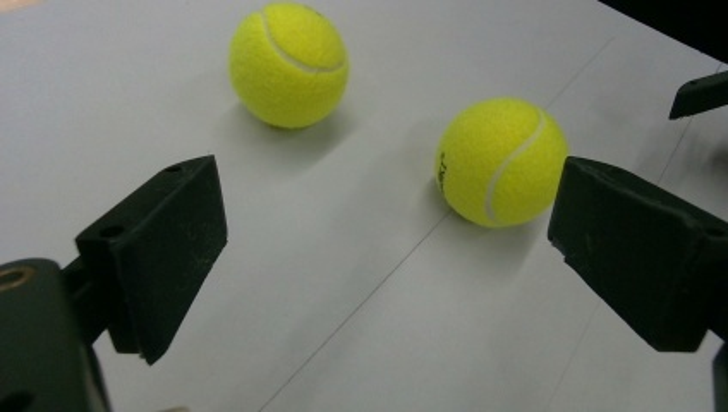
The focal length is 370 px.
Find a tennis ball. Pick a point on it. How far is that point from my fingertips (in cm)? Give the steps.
Where the fingertips would meet: at (380, 190), depth ≈ 10.8 cm
Tennis ball: at (289, 60), depth ≈ 18.1 cm
Ahead = object depth − fingertip depth = 18.1 − 10.8 = 7.3 cm
Right of the fingertips ≈ -4.1 cm
Down from the fingertips ≈ -6.6 cm
Total distance = √(ahead² + right² + down²) = √(7.3² + (-4.1)² + (-6.6)²) = 10.7 cm
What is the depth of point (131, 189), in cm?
19.1
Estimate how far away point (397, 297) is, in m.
0.183
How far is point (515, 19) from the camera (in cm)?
35.2
